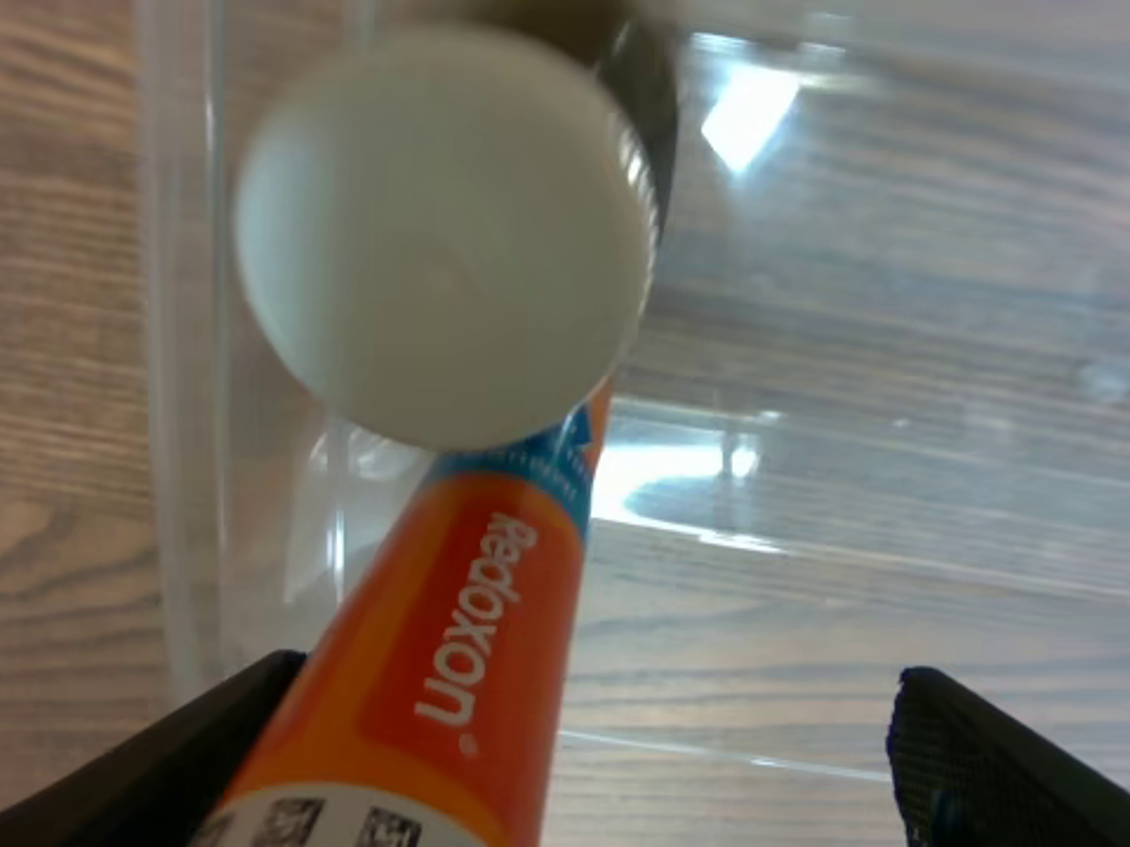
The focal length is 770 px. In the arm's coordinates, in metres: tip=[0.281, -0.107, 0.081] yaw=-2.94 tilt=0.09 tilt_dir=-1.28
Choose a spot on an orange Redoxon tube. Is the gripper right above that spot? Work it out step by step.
Orange Redoxon tube: at (399, 761)
Where the gripper would land: (603, 429)
Error right in the picture ≈ -0.017 m
Error up in the picture ≈ 0.014 m, ignoring height (the point only appears below the landing spot because of the viewpoint)
Picture right, in the arm's axes = (cos(yaw), sin(yaw)) = (cos(-2.94), sin(-2.94)) = (-0.980, -0.200)
Picture up, in the arm's axes = (-sin(yaw), cos(yaw)) = (0.200, -0.980)
Move = error right × picture right + error up × picture up = -0.017 × (-0.980, -0.200) + 0.014 × (0.200, -0.980) = (0.019, -0.010) m
Goal = tip + move = (0.281, -0.107) + (0.019, -0.010) = (0.300, -0.117) m
Distance to move = √(0.019² + (-0.010)²) = 0.021 m
Lined up (within 0.02 m)? 0.021 ≥ 0.02, so no
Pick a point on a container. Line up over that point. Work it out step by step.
Container: at (980, 462)
Where the gripper would land: (603, 429)
Error right in the picture ≈ 0.090 m
Error up in the picture ≈ -0.008 m
Picture right, in the arm's axes = (cos(yaw), sin(yaw)) = (cos(-2.94), sin(-2.94)) = (-0.980, -0.200)
Picture up, in the arm's axes = (-sin(yaw), cos(yaw)) = (0.200, -0.980)
Move = error right × picture right + error up × picture up = 0.090 × (-0.980, -0.200) + (-0.008) × (0.200, -0.980) = (-0.090, -0.010) m
Goal = tip + move = (0.281, -0.107) + (-0.090, -0.010) = (0.191, -0.117) m
Distance to move = √((-0.090)² + (-0.010)²) = 0.091 m
Lined up already (within 0.02 m)? 0.091 ≥ 0.02, so no
